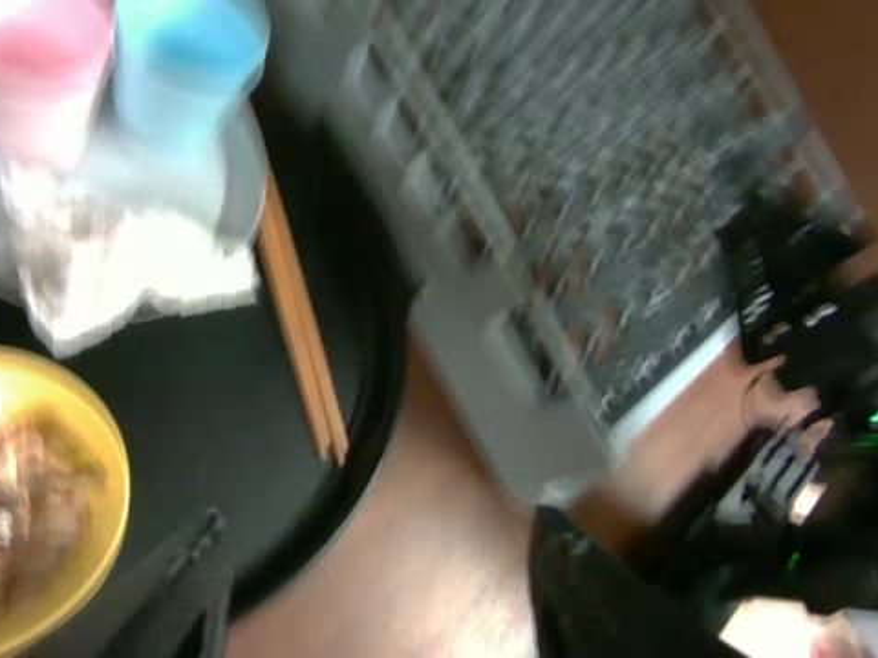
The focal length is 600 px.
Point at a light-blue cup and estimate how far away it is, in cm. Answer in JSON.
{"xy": [192, 42], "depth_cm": 32.8}
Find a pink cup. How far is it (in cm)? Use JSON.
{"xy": [19, 52], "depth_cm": 27.7}
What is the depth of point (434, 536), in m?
0.387
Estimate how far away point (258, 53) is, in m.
0.331
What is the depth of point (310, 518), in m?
0.349
